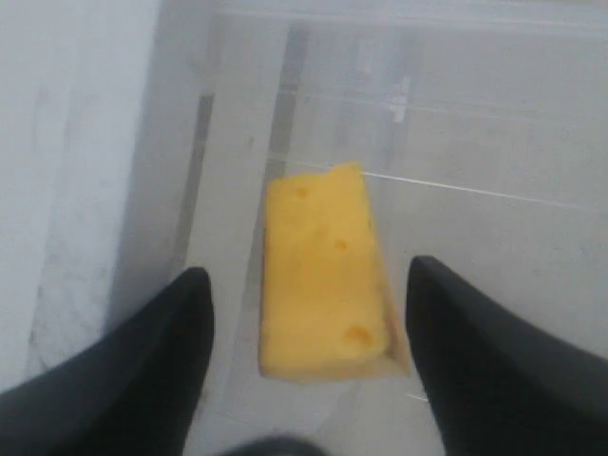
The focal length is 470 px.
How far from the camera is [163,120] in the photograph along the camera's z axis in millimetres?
104

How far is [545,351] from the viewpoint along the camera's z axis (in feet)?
0.269

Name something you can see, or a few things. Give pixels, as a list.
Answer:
- sponge (323, 275)

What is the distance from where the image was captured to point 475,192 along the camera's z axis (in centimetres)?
29.4

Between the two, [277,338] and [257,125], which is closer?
[277,338]

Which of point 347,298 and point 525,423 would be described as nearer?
point 525,423

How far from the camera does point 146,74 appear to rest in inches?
3.96

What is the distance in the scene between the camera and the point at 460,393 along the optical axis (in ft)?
0.295

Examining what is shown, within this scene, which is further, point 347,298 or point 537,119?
point 537,119

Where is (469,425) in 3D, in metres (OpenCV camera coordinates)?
(0.030, 0.040, 0.086)

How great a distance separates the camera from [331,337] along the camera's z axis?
12.1 centimetres

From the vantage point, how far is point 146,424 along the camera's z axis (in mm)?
88

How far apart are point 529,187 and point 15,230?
265 mm

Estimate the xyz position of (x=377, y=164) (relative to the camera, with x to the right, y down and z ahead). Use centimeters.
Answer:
(5.0, -2.8, 31.2)

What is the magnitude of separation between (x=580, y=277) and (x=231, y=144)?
0.208 m

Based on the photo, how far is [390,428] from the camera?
30.0 centimetres

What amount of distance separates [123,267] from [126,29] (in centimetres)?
5.3

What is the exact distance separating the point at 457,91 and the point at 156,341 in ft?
0.885
